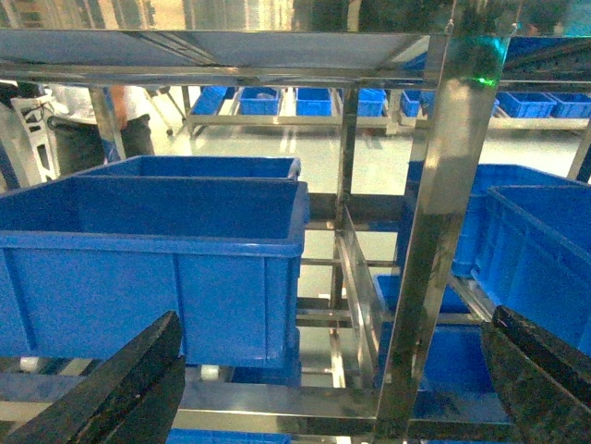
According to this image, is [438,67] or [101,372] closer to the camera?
[101,372]

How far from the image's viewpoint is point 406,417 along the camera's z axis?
40.4 centimetres

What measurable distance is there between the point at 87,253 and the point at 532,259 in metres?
0.548

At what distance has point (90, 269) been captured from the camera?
1.376 ft

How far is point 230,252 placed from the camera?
0.392m

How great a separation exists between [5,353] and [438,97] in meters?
0.575

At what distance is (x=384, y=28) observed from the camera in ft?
0.726

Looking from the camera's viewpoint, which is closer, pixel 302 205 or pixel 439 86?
pixel 439 86

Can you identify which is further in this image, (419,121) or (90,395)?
(419,121)

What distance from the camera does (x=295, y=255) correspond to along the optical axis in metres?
0.393

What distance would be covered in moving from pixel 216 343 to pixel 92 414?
1.321 ft

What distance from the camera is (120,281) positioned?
0.423 meters

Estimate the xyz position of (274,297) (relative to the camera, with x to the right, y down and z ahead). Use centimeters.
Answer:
(-3.4, 7.5, 42.4)

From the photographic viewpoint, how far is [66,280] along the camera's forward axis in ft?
1.402

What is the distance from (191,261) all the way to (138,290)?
7.6 cm

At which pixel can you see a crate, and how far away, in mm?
(157, 268), 413 mm

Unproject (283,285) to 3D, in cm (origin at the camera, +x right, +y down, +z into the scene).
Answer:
(-2.3, 6.0, 41.8)

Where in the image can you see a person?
(92, 120)

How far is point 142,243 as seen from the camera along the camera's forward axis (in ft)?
1.295
